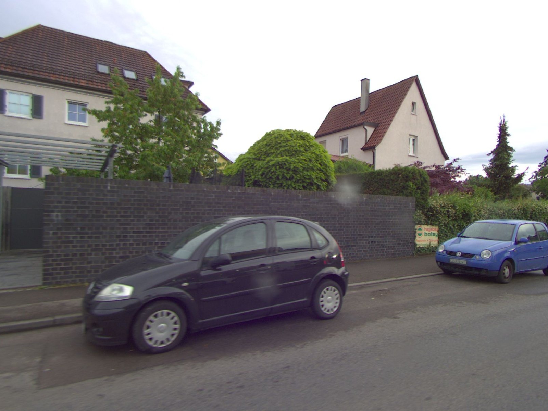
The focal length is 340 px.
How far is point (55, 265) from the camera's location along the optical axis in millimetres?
6240

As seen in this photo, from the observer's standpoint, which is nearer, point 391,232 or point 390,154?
point 391,232

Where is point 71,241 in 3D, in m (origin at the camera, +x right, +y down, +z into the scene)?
(-3.86, 0.67, 6.43)

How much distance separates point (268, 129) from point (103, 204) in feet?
20.1

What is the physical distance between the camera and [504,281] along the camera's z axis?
772 cm

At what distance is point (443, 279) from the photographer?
791 centimetres

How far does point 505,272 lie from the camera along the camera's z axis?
26.4 ft

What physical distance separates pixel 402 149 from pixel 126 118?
17.7m

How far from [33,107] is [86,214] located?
1417cm

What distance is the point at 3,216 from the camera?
33.8 ft

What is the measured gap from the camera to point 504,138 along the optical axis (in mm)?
18691

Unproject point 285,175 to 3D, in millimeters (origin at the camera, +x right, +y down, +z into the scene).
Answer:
(357, -864, 10029)

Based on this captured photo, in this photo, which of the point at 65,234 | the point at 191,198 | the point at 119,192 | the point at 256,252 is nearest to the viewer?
the point at 256,252

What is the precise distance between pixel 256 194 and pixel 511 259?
252 inches

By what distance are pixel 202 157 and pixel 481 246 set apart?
44.0 feet

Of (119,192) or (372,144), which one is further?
(372,144)

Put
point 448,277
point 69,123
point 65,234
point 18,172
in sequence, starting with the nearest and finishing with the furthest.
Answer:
point 65,234
point 448,277
point 18,172
point 69,123

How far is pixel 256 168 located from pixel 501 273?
6.93m

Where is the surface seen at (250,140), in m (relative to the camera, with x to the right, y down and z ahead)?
(-0.78, -2.10, 11.37)

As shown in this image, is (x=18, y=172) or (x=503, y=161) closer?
(x=18, y=172)

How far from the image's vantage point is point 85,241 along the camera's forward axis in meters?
6.50

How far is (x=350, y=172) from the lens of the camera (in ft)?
44.9

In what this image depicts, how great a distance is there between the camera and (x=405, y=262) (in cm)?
980
